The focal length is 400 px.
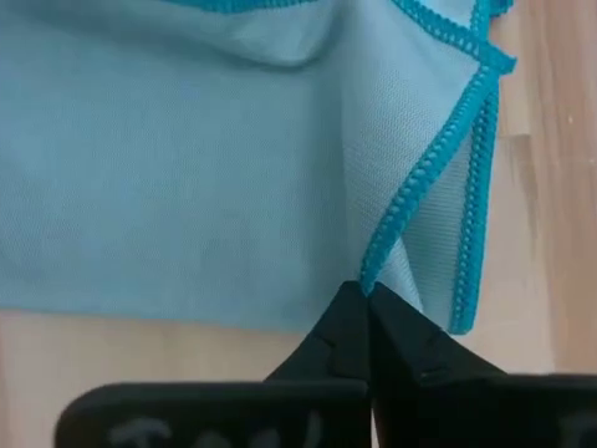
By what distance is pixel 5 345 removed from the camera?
0.125 m

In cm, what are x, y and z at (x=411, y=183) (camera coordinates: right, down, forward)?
(3.1, -1.1, 11.1)

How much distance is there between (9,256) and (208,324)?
0.060 metres

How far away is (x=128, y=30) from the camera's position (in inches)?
4.80

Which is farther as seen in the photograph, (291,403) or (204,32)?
(204,32)

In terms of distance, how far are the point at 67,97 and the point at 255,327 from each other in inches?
3.50

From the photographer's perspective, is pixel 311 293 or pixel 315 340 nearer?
pixel 315 340

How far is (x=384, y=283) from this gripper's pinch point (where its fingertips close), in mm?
7

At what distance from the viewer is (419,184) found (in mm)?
111

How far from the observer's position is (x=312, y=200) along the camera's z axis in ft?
0.416

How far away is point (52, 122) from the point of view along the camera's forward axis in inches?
4.78

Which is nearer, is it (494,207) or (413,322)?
(413,322)

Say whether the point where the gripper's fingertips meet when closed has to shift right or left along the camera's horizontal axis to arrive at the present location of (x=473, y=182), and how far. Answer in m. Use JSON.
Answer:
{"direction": "right", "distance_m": 0.038}

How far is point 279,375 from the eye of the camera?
6.1cm

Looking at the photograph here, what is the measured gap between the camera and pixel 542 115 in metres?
0.141

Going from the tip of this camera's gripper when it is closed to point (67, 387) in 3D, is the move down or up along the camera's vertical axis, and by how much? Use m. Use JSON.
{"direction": "down", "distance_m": 0.032}

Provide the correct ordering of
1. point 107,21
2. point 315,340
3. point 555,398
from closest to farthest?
point 555,398 → point 315,340 → point 107,21

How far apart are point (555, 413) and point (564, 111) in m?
0.143

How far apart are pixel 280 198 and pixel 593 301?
0.123 meters

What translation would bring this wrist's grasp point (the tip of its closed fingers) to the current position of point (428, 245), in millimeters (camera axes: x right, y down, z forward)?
(23, -12, 14)

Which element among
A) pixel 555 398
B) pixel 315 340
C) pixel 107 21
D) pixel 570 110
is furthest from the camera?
pixel 570 110

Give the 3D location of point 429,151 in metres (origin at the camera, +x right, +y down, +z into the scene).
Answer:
(0.037, -0.021, 0.112)

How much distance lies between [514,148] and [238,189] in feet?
0.323

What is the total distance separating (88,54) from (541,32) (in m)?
0.152

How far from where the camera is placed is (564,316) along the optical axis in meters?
0.143

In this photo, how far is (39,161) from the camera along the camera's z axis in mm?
121

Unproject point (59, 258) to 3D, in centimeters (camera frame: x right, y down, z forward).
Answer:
(-7.0, 1.0, 12.3)
